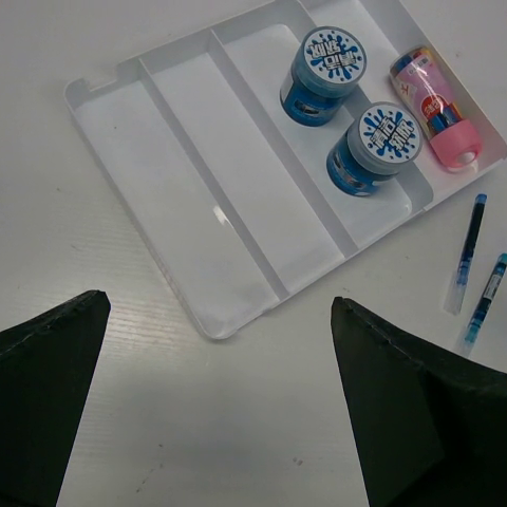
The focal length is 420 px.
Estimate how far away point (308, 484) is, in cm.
35.3
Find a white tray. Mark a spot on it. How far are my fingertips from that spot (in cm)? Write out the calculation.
Where the fingertips would meet: at (216, 303), depth ~ 14.9 cm
White tray: at (244, 221), depth ~ 39.7 cm
Ahead = object depth - fingertip depth = 39.7 - 14.9 = 24.8 cm
Right of the fingertips ~ 1.7 cm
Down from the fingertips ~ -5.1 cm
Straight-line distance = sqrt(ahead**2 + right**2 + down**2) = sqrt(24.8**2 + 1.7**2 + (-5.1)**2) = 25.4 cm
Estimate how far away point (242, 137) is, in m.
0.418
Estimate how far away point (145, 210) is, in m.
0.383
